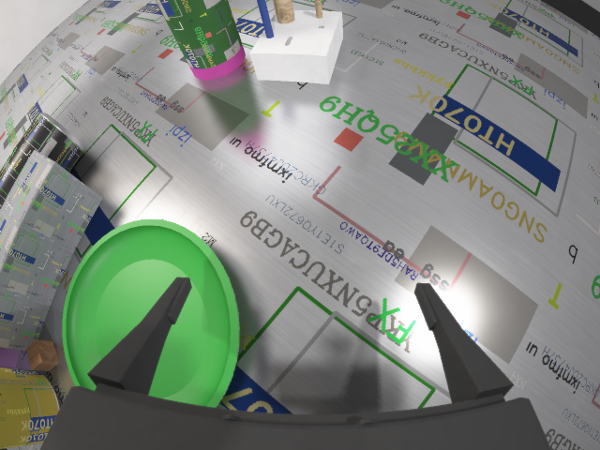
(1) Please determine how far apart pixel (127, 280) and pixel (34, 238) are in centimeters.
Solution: 9 cm
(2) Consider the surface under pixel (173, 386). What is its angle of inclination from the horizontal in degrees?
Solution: 0 deg
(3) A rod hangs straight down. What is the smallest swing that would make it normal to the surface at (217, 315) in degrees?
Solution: 22 deg
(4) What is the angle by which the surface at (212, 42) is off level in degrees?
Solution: 90 deg
